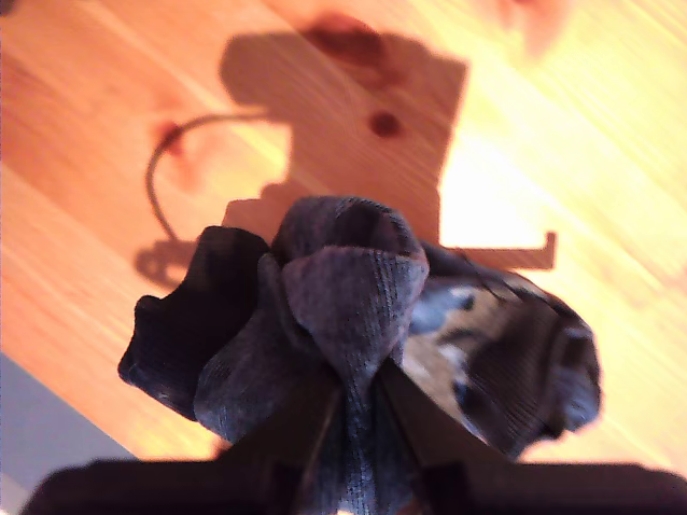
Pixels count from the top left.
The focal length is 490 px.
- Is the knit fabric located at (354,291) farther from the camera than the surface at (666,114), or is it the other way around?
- I'd go with the surface at (666,114).
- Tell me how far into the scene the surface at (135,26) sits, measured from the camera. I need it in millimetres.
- Depth: 233 mm.
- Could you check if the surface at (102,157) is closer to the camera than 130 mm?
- Nope
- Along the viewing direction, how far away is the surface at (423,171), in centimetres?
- 23.1 cm, roughly.
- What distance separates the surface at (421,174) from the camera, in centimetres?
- Its depth is about 23.1 cm.
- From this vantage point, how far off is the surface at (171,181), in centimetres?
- It's 24.4 cm away.
